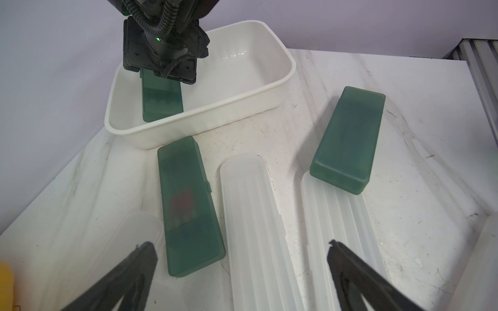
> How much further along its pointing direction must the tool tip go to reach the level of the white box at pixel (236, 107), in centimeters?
25.3 cm more.
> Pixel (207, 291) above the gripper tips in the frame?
No.
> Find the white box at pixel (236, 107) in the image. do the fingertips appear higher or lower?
In the image, the fingertips appear lower than the white box at pixel (236, 107).
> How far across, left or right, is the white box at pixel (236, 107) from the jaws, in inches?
0.6 in left to line up with the white box at pixel (236, 107).
